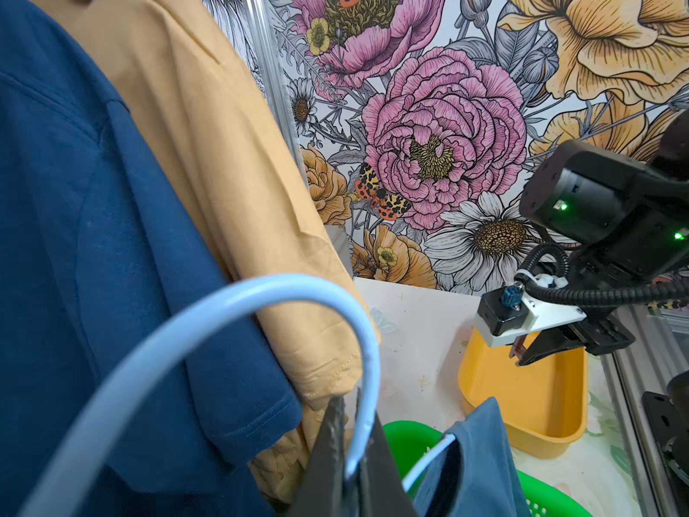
How far from the spot at pixel (284, 122) is the spot at pixel (474, 168), in metres? Number only.
0.475

Tell me how far into the scene the spot at pixel (513, 406) sits, measured from the camera. Answer in metres. Number only.
0.470

Could you estimate how far the spot at pixel (238, 102) is from the camera, in metres? Number only.
0.138

Does the spot at pixel (451, 236) fall at a range of less than 2 m from the camera?
Yes

I'd like to know how much farther the spot at pixel (474, 168) is than the spot at pixel (205, 126) from where the camera is. Answer in metres. Number only.
0.462

Tell me how far it is between the spot at pixel (271, 59) and the spot at pixel (238, 102). Answer in metres. Number only.
0.666

Measure the spot at pixel (451, 236) to the spot at pixel (513, 406), straight line. Answer in metres. Number only.
0.363

